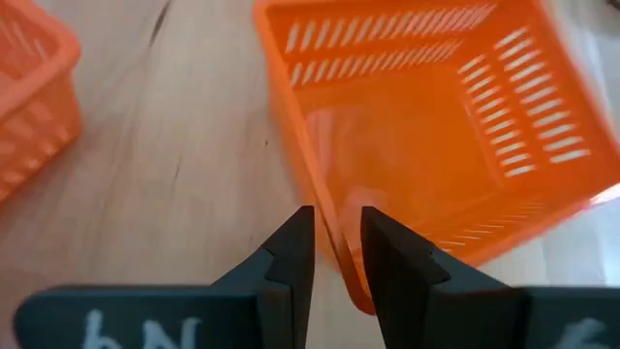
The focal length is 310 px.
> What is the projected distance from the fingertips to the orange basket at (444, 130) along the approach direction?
3.9 inches
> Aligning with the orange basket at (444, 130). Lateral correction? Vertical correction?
2.9 inches right, 0.5 inches up
